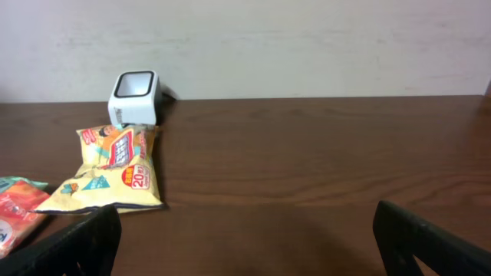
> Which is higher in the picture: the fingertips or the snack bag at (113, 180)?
The snack bag at (113, 180).
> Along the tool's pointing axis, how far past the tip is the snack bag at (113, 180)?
17.7 cm.
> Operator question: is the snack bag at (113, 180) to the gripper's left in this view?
Yes.
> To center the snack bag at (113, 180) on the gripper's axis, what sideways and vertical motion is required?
15.8 cm to the left and 10.1 cm down.
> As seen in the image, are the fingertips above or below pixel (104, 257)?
Above.
